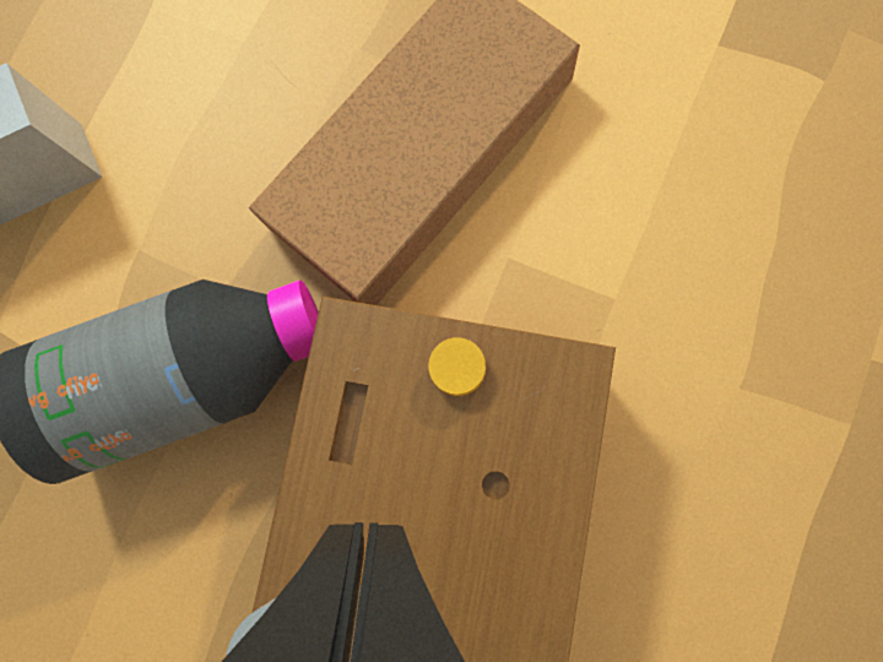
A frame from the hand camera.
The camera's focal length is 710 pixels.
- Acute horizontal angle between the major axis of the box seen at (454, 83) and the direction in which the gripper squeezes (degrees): 50
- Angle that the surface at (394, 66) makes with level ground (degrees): 0
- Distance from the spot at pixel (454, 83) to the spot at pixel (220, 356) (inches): 6
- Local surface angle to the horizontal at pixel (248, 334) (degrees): 35
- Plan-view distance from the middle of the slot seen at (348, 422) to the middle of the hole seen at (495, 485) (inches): 2
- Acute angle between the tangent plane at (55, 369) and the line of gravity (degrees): 77
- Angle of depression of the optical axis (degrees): 79
